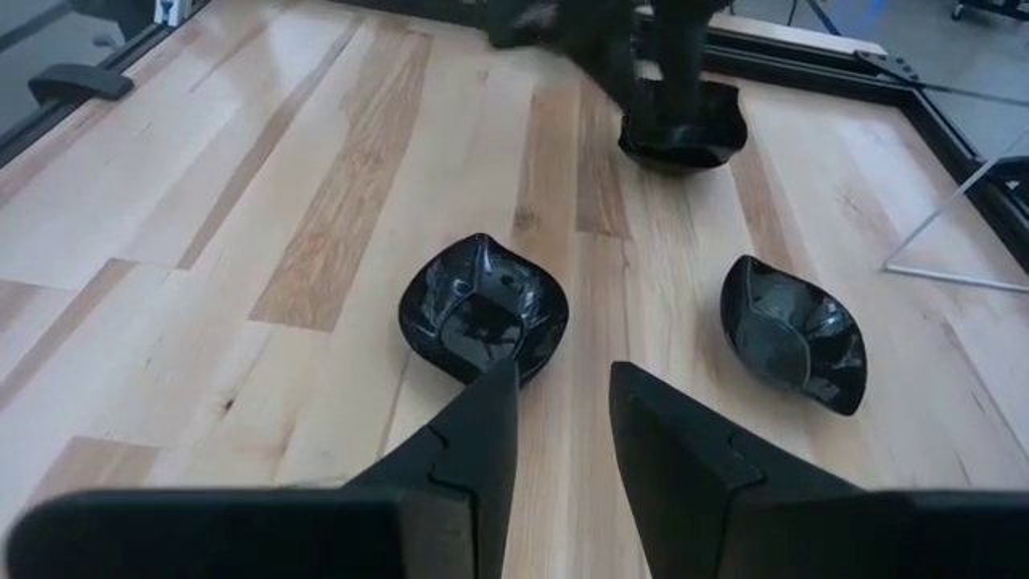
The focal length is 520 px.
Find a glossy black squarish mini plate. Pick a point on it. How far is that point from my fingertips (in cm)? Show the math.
Where the fingertips would meet: pixel (565, 381), depth ≈ 10.9 cm
Glossy black squarish mini plate: pixel (484, 303), depth ≈ 29.1 cm
Forward = object depth − fingertip depth = 29.1 − 10.9 = 18.2 cm
Right of the fingertips ≈ -2.7 cm
Down from the fingertips ≈ -1.2 cm
Total distance = √(forward² + right² + down²) = √(18.2² + (-2.7)² + (-1.2)²) = 18.4 cm
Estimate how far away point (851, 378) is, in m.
0.286
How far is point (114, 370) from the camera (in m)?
0.251
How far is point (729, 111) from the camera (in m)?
0.410
